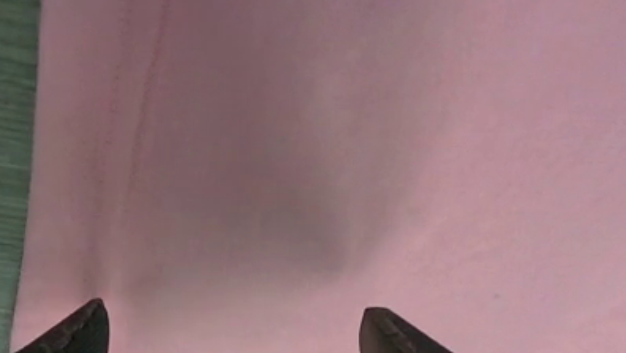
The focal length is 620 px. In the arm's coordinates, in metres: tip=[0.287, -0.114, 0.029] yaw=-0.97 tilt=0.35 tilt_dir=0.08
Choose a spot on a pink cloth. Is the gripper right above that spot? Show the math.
Pink cloth: at (446, 91)
Where the gripper would land: (226, 269)
Offset right in the image ≈ 0.053 m
Offset up in the image ≈ 0.047 m
Image right, in the arm's axes = (cos(yaw), sin(yaw)) = (cos(-0.97), sin(-0.97)) = (0.565, -0.825)
Image up, in the arm's axes = (-sin(yaw), cos(yaw)) = (0.825, 0.565)
Move = offset right × image right + offset up × image up = 0.053 × (0.565, -0.825) + 0.047 × (0.825, 0.565) = (0.069, -0.017) m
Goal = tip + move = (0.287, -0.114) + (0.069, -0.017) = (0.356, -0.131) m
Length of the move = √(0.069² + (-0.017)²) = 0.071 m
Lined up (within 0.02 m)? 0.071 ≥ 0.02, so no
